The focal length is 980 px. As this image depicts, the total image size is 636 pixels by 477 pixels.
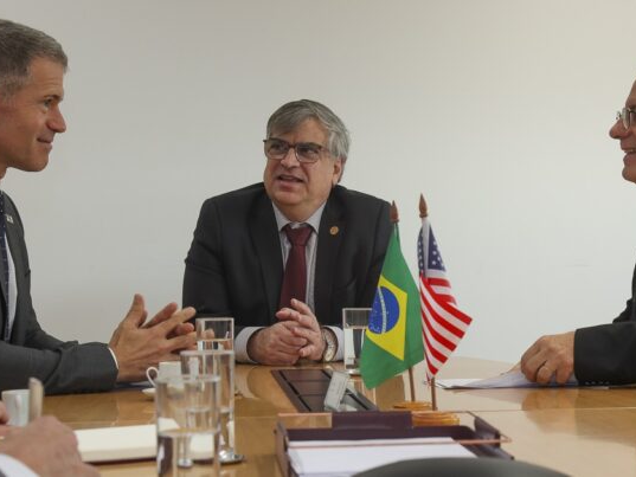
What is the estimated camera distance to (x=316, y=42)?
15.8 ft

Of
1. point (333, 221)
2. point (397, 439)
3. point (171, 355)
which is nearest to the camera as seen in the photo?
point (397, 439)

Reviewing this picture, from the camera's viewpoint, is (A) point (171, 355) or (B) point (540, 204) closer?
(A) point (171, 355)

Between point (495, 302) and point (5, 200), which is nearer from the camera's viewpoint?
point (5, 200)

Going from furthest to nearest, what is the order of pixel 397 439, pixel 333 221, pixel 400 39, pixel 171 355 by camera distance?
pixel 400 39 > pixel 333 221 > pixel 171 355 > pixel 397 439

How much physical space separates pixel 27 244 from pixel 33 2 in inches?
43.8

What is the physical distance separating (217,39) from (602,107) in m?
2.02

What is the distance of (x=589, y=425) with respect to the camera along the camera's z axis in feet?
6.64

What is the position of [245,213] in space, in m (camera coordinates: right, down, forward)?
(-0.30, -0.10, 4.01)

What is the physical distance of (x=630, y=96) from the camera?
3420 mm

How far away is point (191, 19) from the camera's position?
185 inches

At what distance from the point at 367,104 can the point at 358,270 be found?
3.99 feet

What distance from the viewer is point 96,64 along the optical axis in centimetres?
458

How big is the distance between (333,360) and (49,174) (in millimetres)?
1909

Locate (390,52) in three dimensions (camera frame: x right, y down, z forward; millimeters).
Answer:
(361, -930, 4878)

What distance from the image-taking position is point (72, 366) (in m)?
2.60

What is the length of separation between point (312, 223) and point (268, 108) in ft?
3.06

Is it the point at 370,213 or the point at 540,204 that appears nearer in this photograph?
the point at 370,213

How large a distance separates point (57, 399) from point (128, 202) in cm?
219

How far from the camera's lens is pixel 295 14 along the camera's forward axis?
479 cm

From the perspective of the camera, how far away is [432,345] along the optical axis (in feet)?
7.42

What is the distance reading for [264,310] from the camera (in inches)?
152

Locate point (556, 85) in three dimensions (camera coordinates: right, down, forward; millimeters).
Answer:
(1236, -794, 5044)
